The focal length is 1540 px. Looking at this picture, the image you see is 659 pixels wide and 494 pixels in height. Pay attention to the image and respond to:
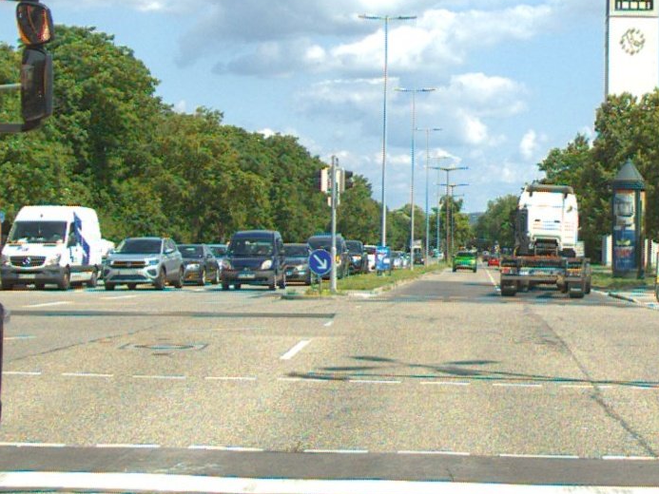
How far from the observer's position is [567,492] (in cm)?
872

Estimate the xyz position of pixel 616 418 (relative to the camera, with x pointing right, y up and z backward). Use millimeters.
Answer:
(2332, -1334, -12343)

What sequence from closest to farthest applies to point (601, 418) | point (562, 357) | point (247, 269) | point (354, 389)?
1. point (601, 418)
2. point (354, 389)
3. point (562, 357)
4. point (247, 269)

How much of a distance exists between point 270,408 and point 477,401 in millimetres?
1989

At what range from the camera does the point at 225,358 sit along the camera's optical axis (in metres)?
17.1

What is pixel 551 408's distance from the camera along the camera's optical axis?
12978mm

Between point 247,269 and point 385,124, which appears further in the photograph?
point 385,124

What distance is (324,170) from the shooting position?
40.4 meters

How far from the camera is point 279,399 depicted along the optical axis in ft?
43.9

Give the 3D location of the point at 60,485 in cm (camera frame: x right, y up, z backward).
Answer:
(-150, -128, -881)

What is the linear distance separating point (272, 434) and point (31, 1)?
155 inches

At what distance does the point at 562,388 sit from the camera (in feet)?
47.8

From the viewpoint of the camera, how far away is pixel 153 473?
9.31 metres

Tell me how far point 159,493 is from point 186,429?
2.64 metres

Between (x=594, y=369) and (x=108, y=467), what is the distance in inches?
323

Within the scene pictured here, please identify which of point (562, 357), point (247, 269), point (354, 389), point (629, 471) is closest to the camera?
point (629, 471)

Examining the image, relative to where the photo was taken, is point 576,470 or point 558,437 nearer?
point 576,470

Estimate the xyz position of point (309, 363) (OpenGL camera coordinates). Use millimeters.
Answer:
(-209, -1204, -16733)

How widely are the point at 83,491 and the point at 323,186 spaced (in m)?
31.8

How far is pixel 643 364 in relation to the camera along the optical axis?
17.1 m

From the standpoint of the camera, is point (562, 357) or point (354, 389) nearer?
point (354, 389)

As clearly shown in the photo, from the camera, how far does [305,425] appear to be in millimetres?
11762

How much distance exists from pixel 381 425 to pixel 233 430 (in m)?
1.18
